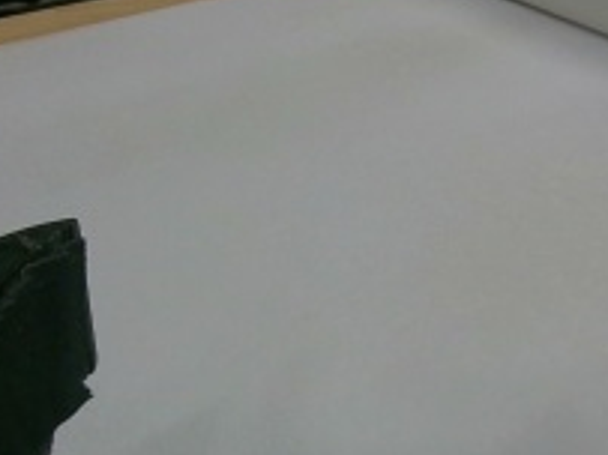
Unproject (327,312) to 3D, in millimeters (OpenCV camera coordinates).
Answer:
(9, 30, 227)

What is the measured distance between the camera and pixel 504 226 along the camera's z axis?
26.3 centimetres

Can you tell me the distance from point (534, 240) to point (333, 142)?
0.351 ft

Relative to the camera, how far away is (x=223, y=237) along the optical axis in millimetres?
258

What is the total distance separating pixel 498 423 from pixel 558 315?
0.054m

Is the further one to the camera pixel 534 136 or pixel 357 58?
pixel 357 58

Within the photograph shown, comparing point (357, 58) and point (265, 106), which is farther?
point (357, 58)

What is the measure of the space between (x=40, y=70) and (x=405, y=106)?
0.204m

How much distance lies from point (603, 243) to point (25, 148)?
25.7cm

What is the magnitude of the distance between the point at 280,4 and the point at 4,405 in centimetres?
41.7

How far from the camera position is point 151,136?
31.7cm

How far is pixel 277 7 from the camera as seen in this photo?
0.447m

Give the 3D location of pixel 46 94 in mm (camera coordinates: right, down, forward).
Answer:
(-134, -70, 349)

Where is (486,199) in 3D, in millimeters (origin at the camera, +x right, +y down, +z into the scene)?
(79, -12, 277)

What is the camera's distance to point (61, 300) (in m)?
0.080

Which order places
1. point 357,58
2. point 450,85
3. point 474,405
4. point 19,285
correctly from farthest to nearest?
point 357,58
point 450,85
point 474,405
point 19,285

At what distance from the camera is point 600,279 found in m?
0.238

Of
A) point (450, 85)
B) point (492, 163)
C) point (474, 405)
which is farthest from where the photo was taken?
point (450, 85)

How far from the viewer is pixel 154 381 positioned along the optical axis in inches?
8.09

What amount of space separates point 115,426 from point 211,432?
1.10 inches

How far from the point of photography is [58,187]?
284 mm

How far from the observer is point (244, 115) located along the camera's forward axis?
333mm

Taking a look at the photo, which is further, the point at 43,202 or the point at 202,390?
the point at 43,202
